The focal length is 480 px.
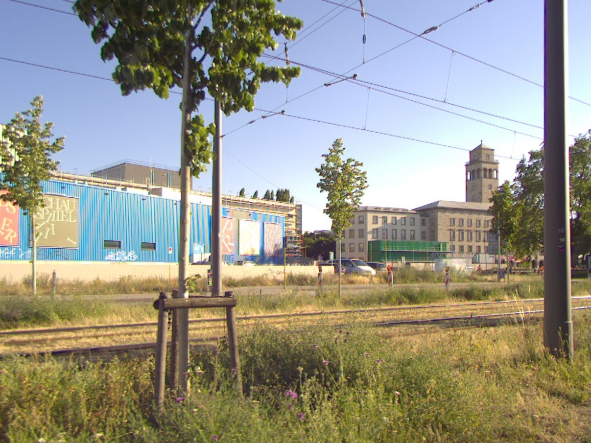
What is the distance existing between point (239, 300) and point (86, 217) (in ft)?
107

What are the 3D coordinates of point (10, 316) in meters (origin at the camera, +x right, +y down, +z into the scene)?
(-6.66, 2.13, 10.86)

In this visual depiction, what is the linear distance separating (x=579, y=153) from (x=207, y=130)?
86.2 metres

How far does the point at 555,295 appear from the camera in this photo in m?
6.99

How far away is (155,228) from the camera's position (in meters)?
50.2

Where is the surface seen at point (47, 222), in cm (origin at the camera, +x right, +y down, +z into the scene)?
(-2113, 13, 4005)

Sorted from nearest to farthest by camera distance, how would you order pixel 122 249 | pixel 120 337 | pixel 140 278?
1. pixel 120 337
2. pixel 140 278
3. pixel 122 249

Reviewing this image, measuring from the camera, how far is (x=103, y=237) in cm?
4478

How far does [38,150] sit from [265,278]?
20.4 m

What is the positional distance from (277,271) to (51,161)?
76.6 feet

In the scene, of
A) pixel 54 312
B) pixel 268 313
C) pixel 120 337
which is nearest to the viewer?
pixel 120 337

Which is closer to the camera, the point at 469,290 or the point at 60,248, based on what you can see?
the point at 469,290

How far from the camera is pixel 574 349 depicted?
279 inches

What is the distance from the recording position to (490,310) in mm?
15144

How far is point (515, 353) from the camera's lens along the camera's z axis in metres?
7.50

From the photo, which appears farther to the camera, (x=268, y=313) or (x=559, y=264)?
(x=268, y=313)

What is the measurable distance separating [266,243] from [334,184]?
47966mm

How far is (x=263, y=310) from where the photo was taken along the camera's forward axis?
14.6 m

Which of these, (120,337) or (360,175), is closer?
(120,337)

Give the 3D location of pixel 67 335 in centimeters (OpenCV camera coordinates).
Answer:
(-449, 215, 919)

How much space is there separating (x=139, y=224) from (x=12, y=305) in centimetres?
3830

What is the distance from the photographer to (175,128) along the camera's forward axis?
162 inches

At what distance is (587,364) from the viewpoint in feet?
20.7
